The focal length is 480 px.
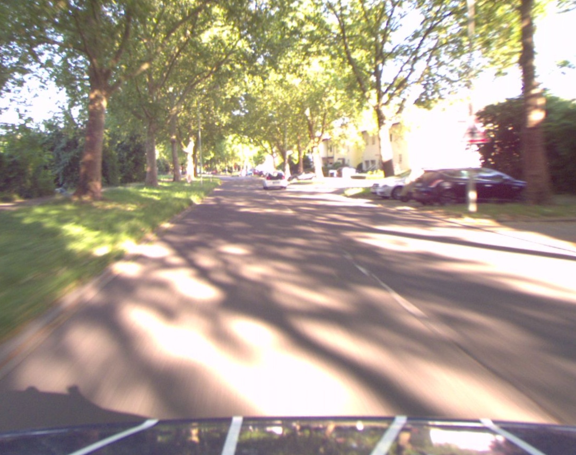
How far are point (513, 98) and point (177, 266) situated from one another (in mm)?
23008

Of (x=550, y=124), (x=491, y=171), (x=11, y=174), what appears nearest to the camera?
(x=550, y=124)

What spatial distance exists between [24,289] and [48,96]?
26.9 meters

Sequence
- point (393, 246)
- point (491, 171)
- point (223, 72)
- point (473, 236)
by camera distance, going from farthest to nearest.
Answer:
point (223, 72) → point (491, 171) → point (473, 236) → point (393, 246)

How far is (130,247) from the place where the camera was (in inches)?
388

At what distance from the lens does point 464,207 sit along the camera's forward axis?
16.5 metres

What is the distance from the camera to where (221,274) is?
7.69 meters

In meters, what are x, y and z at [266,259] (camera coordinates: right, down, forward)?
(-0.46, 0.55, 8.79)

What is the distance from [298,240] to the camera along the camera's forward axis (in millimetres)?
11005

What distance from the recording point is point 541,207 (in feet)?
49.4

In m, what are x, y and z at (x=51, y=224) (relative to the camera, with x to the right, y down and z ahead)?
(-6.45, -0.07, 12.49)

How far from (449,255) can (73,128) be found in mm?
38439

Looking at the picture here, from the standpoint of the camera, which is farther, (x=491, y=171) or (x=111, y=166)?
(x=111, y=166)

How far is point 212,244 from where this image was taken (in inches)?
417

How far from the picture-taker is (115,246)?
970 centimetres

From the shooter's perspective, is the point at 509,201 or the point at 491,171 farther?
the point at 491,171

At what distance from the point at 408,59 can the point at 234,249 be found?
860 inches

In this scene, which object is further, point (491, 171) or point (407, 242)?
point (491, 171)

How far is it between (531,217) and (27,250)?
12.6 m

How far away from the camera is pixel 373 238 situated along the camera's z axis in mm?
11198

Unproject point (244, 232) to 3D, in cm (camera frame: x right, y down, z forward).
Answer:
(-118, 10, 1226)

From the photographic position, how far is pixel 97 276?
7318mm

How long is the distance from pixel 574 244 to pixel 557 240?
1.72 feet
